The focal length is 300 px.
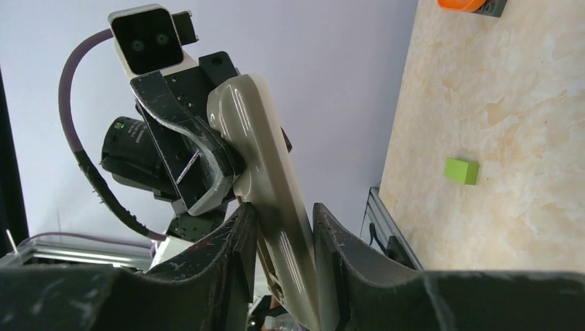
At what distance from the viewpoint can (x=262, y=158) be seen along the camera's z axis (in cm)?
12.8

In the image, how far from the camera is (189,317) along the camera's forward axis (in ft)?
0.170

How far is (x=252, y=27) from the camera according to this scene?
650 mm

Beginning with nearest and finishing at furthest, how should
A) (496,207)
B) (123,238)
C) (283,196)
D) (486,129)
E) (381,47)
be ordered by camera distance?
(283,196), (496,207), (486,129), (381,47), (123,238)

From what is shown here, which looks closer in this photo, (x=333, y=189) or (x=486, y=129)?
(x=486, y=129)

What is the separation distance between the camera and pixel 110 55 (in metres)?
0.666

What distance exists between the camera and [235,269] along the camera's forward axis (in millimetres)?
74

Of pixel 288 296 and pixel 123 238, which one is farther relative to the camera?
pixel 123 238

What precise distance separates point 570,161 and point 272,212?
0.248 metres

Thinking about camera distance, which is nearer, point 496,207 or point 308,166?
point 496,207

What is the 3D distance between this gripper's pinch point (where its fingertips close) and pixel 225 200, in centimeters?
6.5

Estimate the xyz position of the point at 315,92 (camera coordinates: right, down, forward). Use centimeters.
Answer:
(5.3, -17.3, 69.2)

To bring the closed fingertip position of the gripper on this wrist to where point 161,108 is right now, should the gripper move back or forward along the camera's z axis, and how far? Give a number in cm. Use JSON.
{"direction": "forward", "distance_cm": 3.1}

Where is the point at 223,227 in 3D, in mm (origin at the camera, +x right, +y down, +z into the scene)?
(-25, 21, 106)

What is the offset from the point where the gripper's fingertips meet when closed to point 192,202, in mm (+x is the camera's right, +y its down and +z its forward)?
(-60, 2, 40)

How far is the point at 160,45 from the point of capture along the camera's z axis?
221 millimetres

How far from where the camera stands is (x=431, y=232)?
0.433 meters

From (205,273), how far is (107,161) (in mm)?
255

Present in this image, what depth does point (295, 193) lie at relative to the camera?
13.0 centimetres

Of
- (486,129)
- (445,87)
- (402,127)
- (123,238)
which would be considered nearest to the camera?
(486,129)

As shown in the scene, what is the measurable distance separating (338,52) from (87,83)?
0.584 m

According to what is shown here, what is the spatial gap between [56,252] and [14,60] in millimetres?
500

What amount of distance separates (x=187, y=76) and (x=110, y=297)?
207 millimetres

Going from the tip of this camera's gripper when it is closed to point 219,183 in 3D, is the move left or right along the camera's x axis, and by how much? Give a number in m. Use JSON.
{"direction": "left", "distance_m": 0.030}

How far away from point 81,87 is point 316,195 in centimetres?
62.3

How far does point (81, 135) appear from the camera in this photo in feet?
2.402

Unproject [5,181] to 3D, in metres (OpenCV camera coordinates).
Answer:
(-0.765, 0.038, 0.785)
